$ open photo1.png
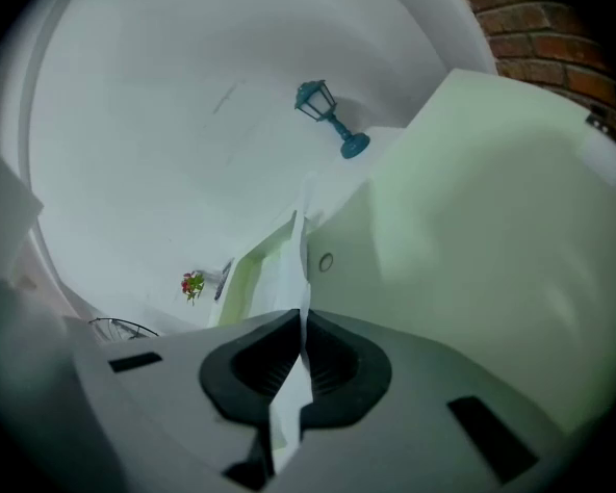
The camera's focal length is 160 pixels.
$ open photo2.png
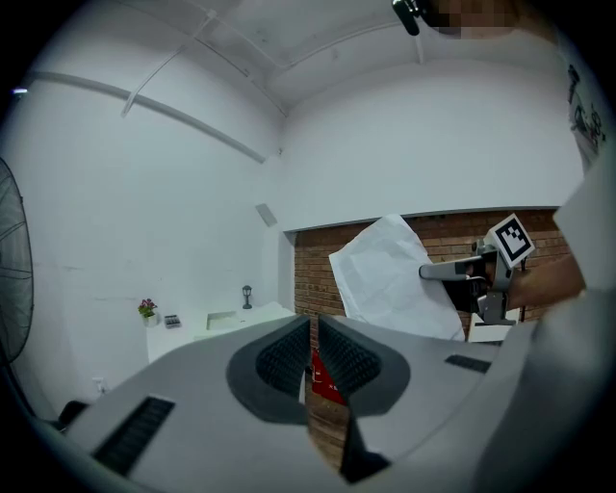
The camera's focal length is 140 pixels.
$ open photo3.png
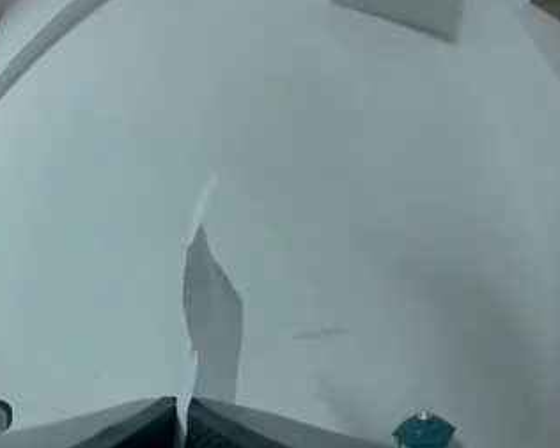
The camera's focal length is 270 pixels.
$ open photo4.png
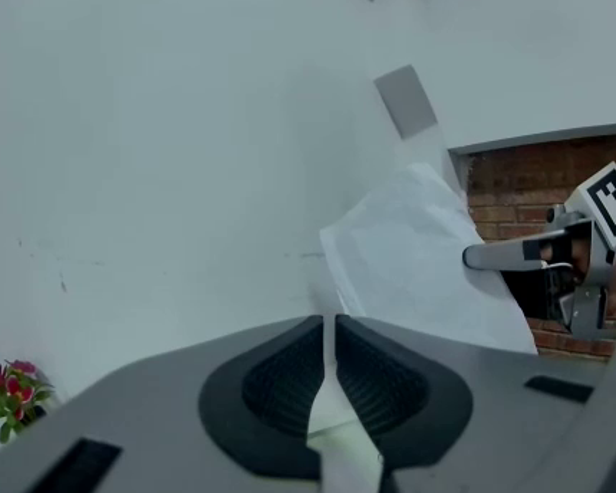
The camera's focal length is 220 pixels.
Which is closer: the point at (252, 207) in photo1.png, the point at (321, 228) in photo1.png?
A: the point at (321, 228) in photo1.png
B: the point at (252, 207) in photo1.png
A
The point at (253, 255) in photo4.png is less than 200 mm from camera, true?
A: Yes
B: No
B
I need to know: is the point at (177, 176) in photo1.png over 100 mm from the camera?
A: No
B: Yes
B
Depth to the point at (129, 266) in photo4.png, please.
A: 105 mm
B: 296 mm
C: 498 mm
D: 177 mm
B
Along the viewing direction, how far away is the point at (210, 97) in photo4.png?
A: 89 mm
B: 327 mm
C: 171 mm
B
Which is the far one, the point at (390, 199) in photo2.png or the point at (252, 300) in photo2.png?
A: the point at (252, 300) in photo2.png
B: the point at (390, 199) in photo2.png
A
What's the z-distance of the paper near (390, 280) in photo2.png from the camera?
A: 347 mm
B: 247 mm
B
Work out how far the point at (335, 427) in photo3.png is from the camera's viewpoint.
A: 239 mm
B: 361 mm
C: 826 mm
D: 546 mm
B
